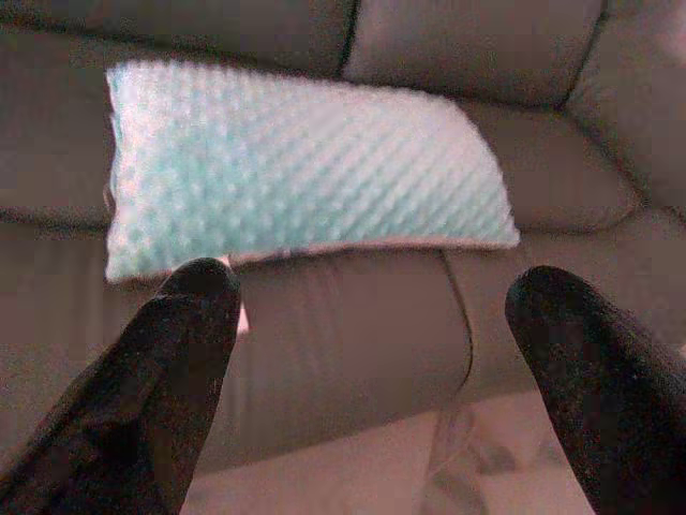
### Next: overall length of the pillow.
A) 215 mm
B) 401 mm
B) 401 mm

